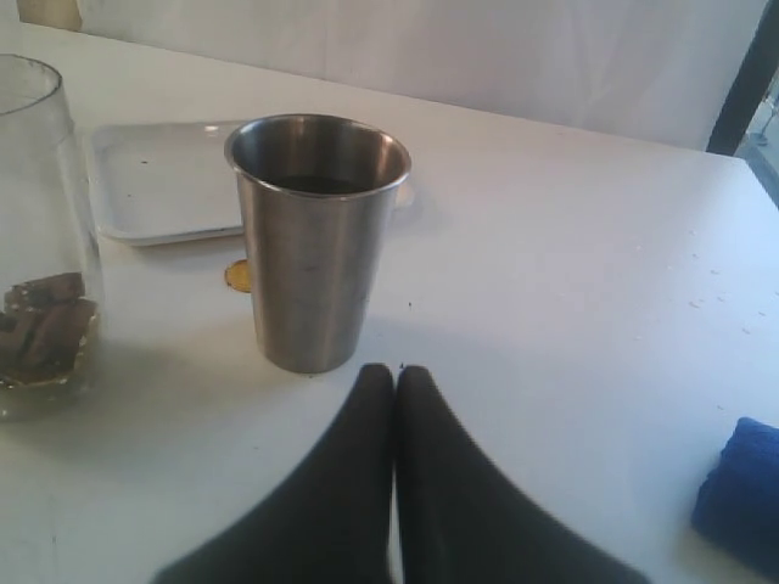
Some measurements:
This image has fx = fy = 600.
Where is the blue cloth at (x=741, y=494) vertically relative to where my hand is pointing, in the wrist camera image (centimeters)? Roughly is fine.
12 cm down
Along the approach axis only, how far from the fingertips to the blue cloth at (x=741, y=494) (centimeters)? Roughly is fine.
12 cm
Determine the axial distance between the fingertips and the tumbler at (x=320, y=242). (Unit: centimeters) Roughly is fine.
15 cm
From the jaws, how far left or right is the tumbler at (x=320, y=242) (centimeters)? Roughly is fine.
3 cm to the left
